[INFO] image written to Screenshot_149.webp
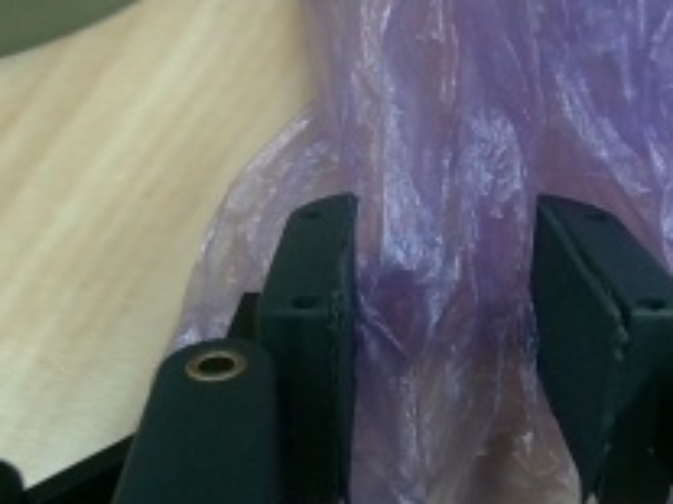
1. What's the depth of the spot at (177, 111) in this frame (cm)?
13.7
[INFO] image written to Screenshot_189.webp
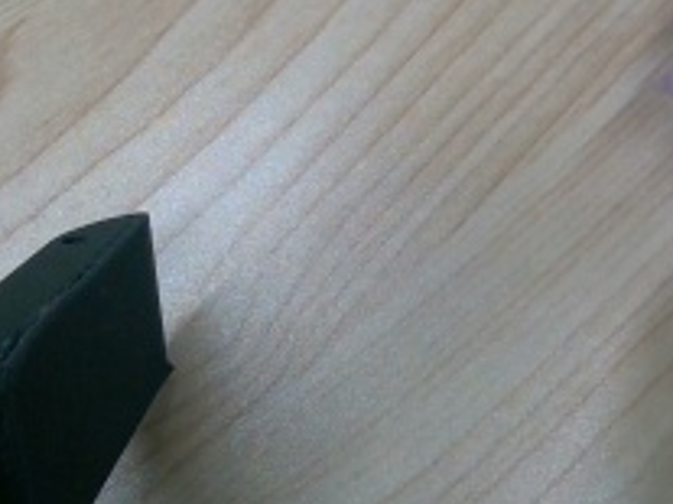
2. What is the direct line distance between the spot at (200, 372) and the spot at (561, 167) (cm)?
6.6
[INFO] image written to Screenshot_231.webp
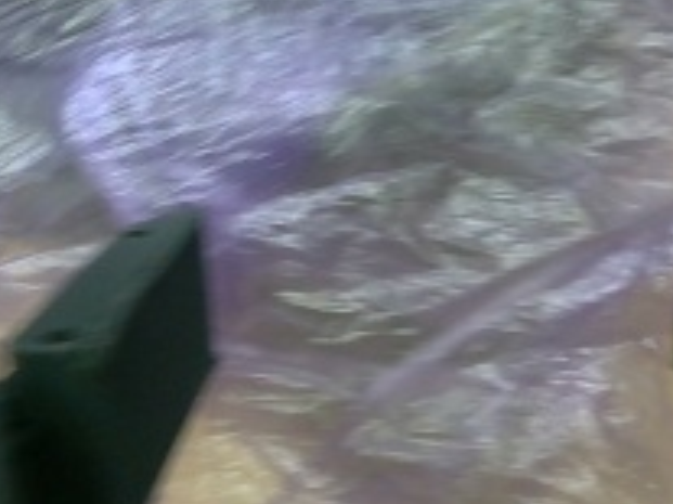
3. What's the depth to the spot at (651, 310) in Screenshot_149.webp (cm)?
7.2
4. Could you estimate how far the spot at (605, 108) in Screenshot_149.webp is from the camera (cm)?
12.6
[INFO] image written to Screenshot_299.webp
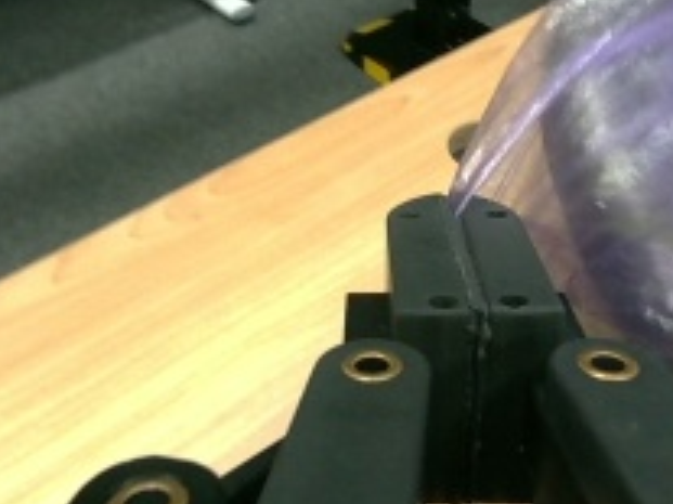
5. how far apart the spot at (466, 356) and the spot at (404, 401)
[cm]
1.9
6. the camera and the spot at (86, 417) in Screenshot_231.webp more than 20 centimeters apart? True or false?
false
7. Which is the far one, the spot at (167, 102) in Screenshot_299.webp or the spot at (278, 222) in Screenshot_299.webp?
spot at (167, 102) in Screenshot_299.webp
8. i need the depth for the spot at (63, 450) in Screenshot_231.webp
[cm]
7.5
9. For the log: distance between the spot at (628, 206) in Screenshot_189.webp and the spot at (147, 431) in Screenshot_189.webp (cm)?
8.1
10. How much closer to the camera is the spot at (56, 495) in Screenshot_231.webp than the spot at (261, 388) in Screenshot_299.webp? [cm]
22.0
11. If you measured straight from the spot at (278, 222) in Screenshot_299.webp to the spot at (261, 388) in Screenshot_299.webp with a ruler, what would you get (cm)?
9.9
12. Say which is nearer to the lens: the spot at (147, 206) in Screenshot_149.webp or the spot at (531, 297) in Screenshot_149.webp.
spot at (531, 297) in Screenshot_149.webp
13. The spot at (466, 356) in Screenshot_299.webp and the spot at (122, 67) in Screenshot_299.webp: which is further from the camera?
spot at (122, 67) in Screenshot_299.webp
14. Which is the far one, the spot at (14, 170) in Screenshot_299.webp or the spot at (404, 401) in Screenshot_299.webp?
spot at (14, 170) in Screenshot_299.webp
